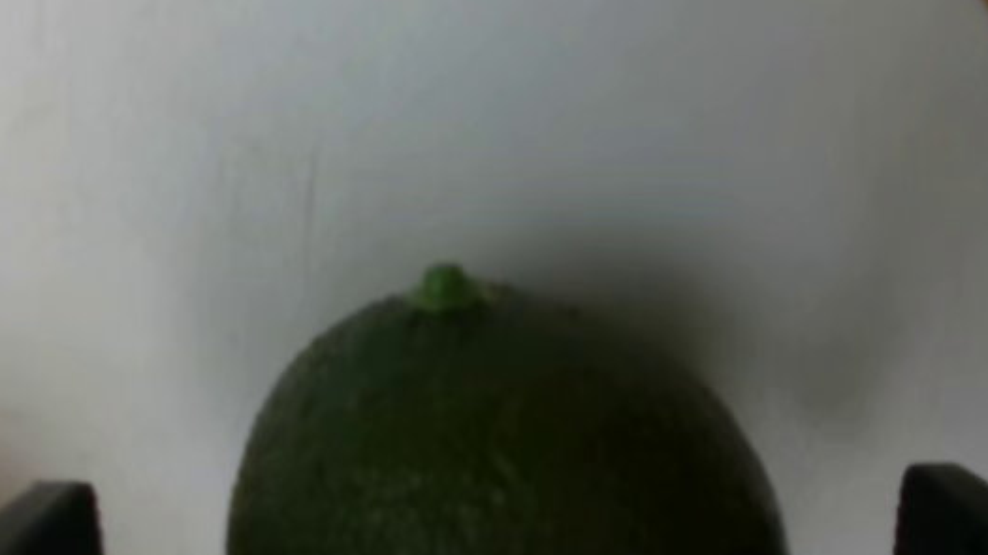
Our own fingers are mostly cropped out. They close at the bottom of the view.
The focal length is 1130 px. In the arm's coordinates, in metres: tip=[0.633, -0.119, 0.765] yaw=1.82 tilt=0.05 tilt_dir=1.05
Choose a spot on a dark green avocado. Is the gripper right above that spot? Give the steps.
Dark green avocado: pixel (510, 508)
Where the gripper would land: (487, 388)
Error right in the image ≈ -0.001 m
Error up in the image ≈ 0.017 m, after correcting for the viewing angle (in raw pixels, the point is below the landing spot)
Image right, in the arm's axes = (cos(yaw), sin(yaw)) = (cos(1.82), sin(1.82)) = (-0.247, 0.969)
Image up, in the arm's axes = (-sin(yaw), cos(yaw)) = (-0.969, -0.247)
Move = error right × image right + error up × image up = -0.001 × (-0.247, 0.969) + 0.017 × (-0.969, -0.247) = (-0.016, -0.005) m
Target = tip + move = (0.633, -0.119) + (-0.016, -0.005) = (0.617, -0.124) m
Distance to move = √((-0.016)² + (-0.005)²) = 0.017 m
Lined up (within 0.02 m)? 0.017 < 0.02, so yes
